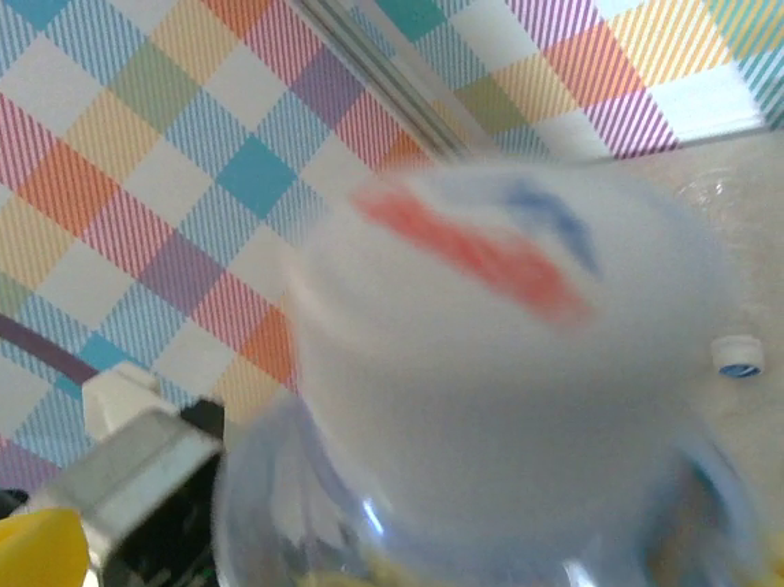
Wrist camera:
range to the loose cap near (738, 359) from gripper tips = 0.39 meters
